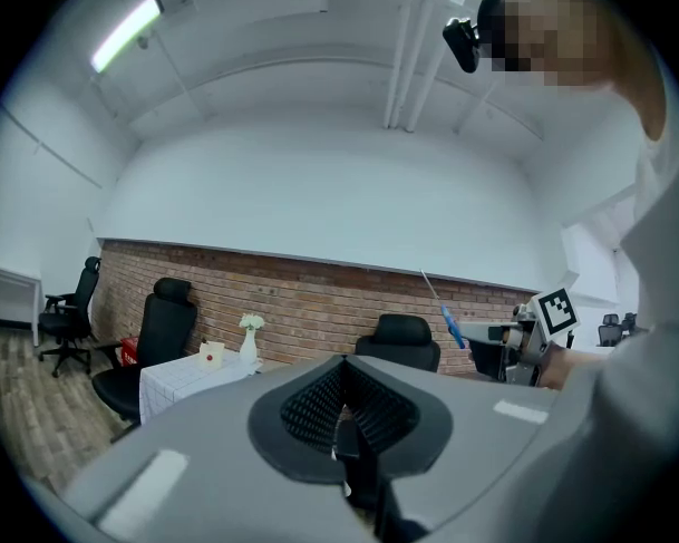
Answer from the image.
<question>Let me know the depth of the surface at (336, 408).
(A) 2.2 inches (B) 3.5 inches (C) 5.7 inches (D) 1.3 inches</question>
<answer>(B) 3.5 inches</answer>
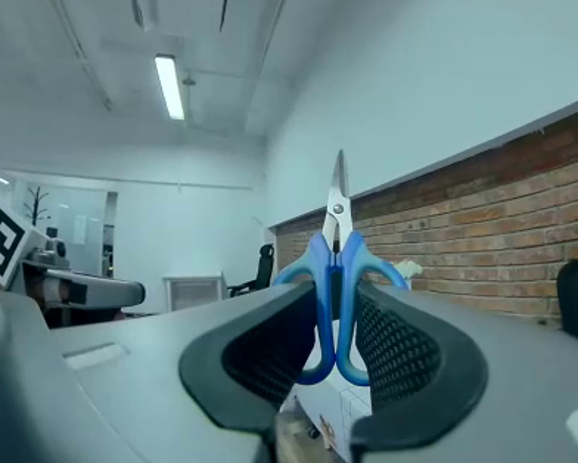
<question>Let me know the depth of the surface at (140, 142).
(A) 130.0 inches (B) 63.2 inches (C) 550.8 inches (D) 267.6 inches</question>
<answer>(A) 130.0 inches</answer>
